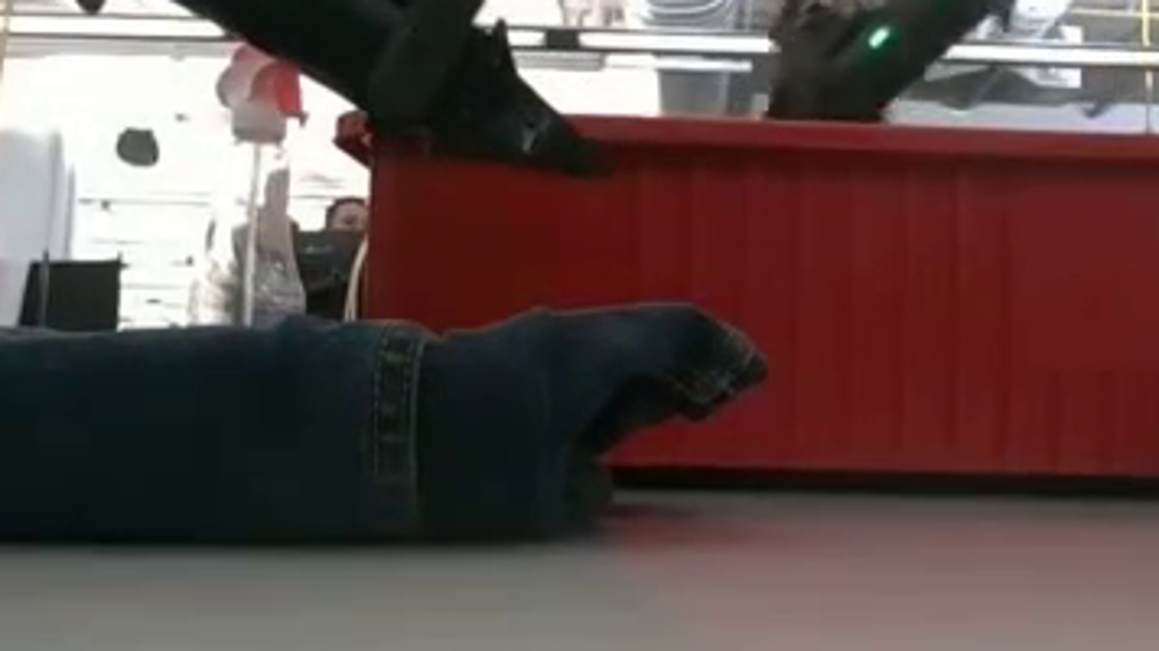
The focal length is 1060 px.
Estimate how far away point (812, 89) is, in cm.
68.7
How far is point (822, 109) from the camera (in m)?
0.706
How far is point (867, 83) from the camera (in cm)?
74.5
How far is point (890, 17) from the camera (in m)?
0.739
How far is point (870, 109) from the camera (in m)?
0.752
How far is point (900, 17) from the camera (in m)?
0.748
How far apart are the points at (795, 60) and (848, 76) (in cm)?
6.8
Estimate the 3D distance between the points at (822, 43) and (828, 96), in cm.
7.9
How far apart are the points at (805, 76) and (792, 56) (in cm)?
1.7
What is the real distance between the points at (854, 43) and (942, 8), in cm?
6.4
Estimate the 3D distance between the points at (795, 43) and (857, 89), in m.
0.073
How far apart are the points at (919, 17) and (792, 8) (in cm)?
9.0
